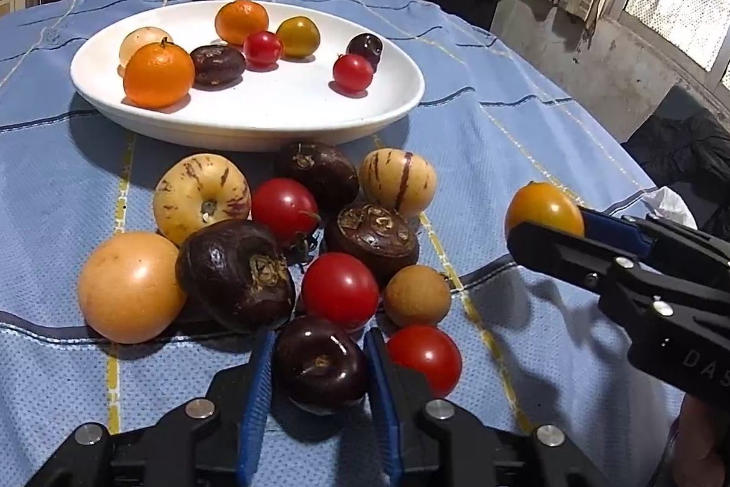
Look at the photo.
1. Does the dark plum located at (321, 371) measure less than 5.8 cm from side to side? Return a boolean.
True
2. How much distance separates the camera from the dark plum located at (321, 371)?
About 10 cm
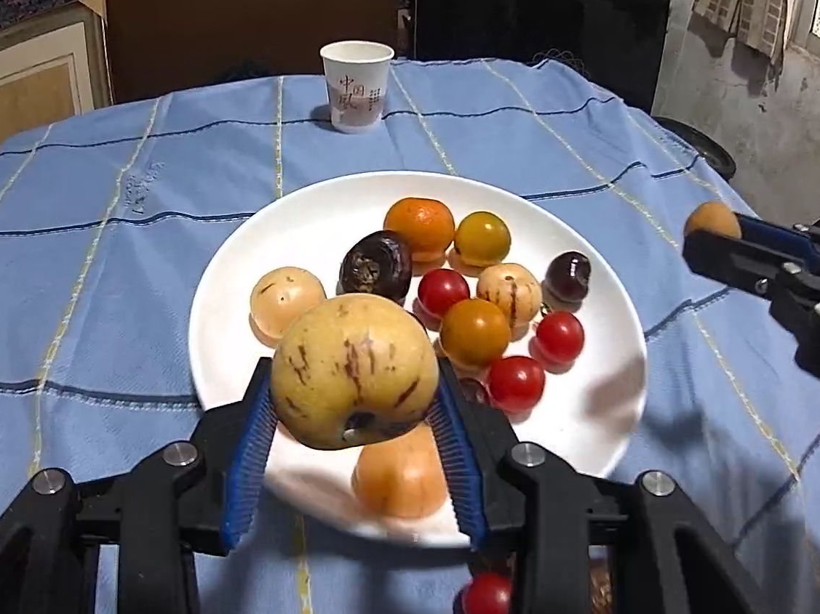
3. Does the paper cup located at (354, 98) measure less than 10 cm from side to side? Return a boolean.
True
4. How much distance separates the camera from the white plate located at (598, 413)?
About 20 cm
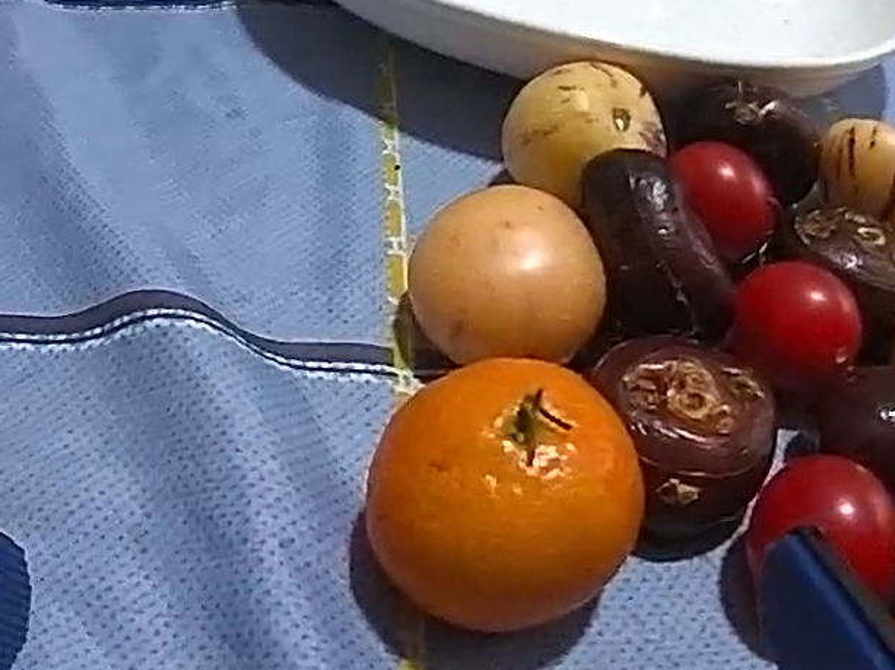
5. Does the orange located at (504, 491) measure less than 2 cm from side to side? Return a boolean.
False
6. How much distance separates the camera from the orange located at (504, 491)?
About 13 cm
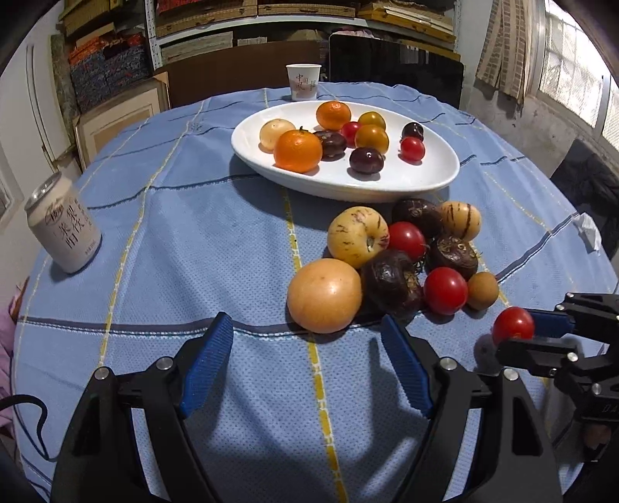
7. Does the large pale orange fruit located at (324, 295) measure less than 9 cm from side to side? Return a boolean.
True
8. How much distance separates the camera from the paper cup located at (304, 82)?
About 39 cm
